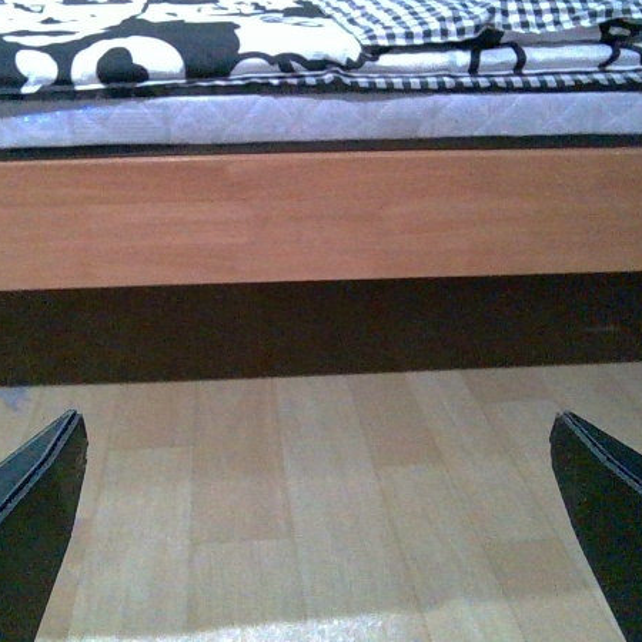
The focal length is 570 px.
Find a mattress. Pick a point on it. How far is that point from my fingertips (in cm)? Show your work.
Where the fingertips would meet: at (312, 433), depth: about 10.0 cm
Mattress: at (184, 120), depth: about 66.5 cm
Ahead = object depth - fingertip depth = 66.5 - 10.0 = 56.5 cm
Right of the fingertips: about -10.6 cm
Down from the fingertips: about -24.0 cm
Total distance = sqrt(ahead^2 + right^2 + down^2) = sqrt(56.5^2 + (-10.6)^2 + (-24.0)^2) = 62.3 cm
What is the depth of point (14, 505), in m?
0.077
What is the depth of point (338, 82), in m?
0.672
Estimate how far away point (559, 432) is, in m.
0.099
